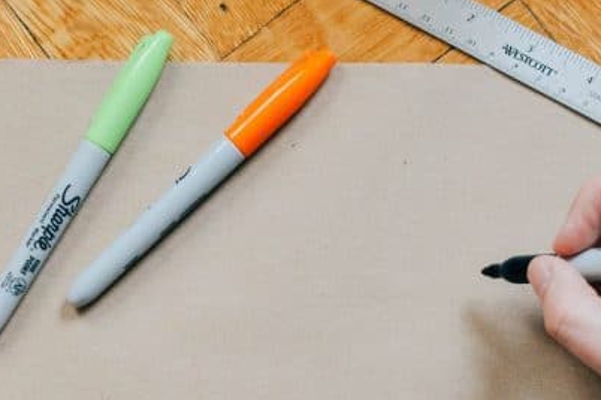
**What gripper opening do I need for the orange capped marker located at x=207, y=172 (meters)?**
Probably around 0.012 m.

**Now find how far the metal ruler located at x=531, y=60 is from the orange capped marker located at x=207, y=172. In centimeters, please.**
The distance is about 13.6 cm.

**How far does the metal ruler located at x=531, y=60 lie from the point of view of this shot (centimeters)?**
53.9 cm, roughly.

